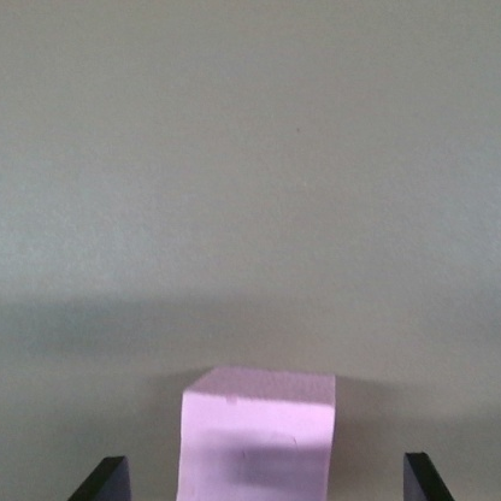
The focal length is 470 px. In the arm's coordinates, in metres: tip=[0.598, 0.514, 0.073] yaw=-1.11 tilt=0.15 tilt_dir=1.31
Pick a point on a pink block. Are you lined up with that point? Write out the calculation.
Pink block: pixel (258, 464)
Going straight down, the gripper lands at: (275, 445)
Error right in the picture ≈ -0.006 m
Error up in the picture ≈ -0.008 m
Picture right, in the arm's axes = (cos(yaw), sin(yaw)) = (cos(-1.11), sin(-1.11)) = (0.445, -0.896)
Picture up, in the arm's axes = (-sin(yaw), cos(yaw)) = (0.896, 0.445)
Move = error right * picture right + error up * picture up = -0.006 * (0.445, -0.896) + (-0.008) * (0.896, 0.445) = (-0.010, 0.002) m
Target = tip + move = (0.598, 0.514) + (-0.010, 0.002) = (0.588, 0.516) m
Distance to move = sqrt((-0.010)^2 + 0.002^2) = 0.010 m
Lined up (within 0.02 m)? 0.010 < 0.02, so yes
